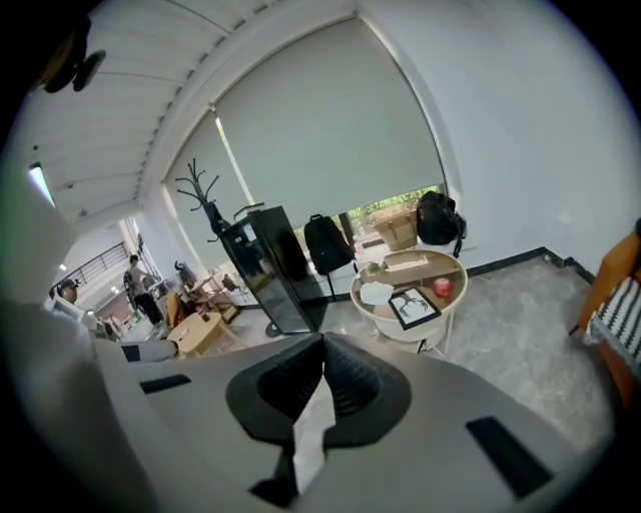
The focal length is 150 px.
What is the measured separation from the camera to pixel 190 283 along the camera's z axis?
2106 mm

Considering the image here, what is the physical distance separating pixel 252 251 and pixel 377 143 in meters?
1.299

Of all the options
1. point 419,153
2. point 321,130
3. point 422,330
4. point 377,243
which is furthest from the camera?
point 377,243

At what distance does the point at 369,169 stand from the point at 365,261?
0.780 m

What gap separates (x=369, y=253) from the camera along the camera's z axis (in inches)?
53.89

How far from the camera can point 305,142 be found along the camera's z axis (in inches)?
46.19

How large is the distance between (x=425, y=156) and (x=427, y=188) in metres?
0.271

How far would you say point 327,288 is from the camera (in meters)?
1.529

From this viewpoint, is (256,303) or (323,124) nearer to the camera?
(323,124)

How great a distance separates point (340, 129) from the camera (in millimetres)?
1059

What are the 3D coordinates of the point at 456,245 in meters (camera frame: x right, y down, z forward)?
(1.017, -0.099, 0.959)

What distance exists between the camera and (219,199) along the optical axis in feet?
5.448

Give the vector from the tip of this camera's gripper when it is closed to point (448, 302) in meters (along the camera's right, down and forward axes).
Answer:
(0.518, 0.126, 0.409)

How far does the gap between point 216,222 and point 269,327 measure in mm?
1209

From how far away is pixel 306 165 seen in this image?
1262 millimetres

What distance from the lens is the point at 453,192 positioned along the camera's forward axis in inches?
37.52

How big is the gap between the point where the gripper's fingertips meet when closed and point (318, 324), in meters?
1.333

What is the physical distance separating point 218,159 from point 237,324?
218.0 centimetres

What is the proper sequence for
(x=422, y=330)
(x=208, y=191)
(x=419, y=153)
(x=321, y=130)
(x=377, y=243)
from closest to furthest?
1. (x=422, y=330)
2. (x=419, y=153)
3. (x=321, y=130)
4. (x=377, y=243)
5. (x=208, y=191)

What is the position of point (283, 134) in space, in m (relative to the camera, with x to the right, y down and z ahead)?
(-0.383, -1.173, 1.181)

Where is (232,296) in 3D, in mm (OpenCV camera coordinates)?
(-1421, 579, 2123)

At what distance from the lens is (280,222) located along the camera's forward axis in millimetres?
1192

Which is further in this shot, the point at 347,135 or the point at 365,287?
the point at 347,135

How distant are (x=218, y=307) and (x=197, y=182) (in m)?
2.040

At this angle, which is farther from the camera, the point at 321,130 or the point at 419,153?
the point at 321,130

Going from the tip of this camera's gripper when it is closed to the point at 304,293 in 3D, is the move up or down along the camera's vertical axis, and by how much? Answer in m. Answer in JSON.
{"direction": "down", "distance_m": 0.235}

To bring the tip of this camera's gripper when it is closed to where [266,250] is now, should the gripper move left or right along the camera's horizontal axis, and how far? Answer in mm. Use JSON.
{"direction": "left", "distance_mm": 382}
